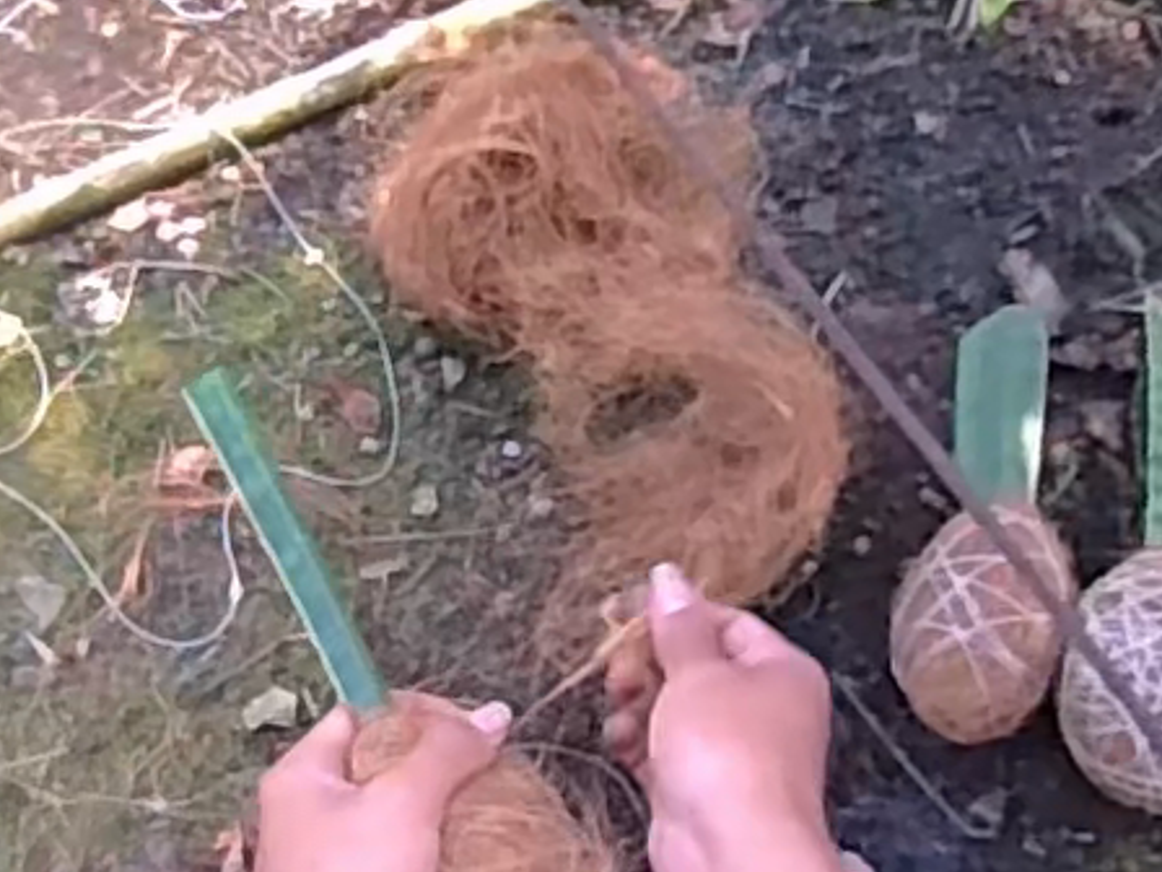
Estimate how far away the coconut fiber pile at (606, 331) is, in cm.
68.4
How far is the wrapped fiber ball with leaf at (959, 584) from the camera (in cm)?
69.0
